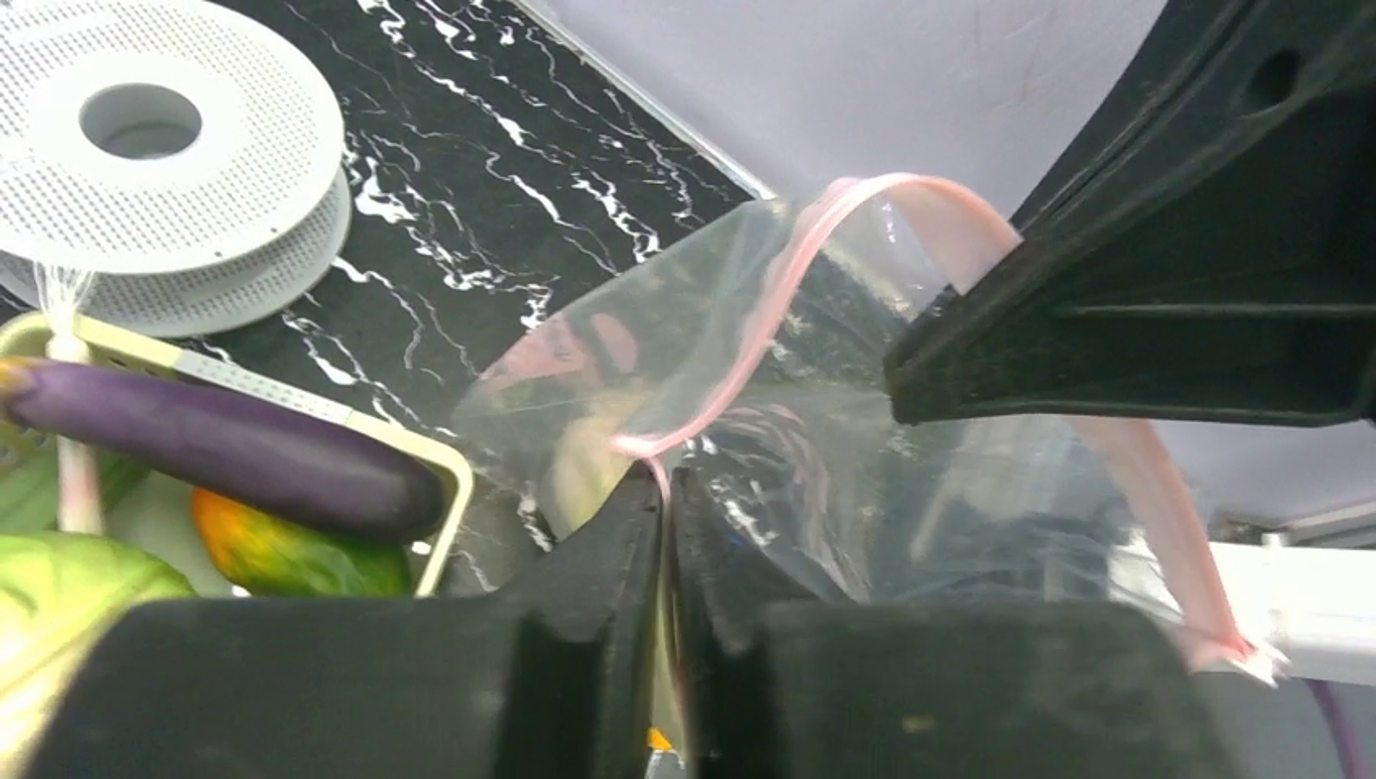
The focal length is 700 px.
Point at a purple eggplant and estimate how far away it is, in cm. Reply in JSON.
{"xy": [317, 474], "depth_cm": 30.0}
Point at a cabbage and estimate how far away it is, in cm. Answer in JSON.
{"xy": [73, 576], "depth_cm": 24.7}
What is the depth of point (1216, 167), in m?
0.10
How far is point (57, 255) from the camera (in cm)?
33.2
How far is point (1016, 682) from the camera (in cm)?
3.1
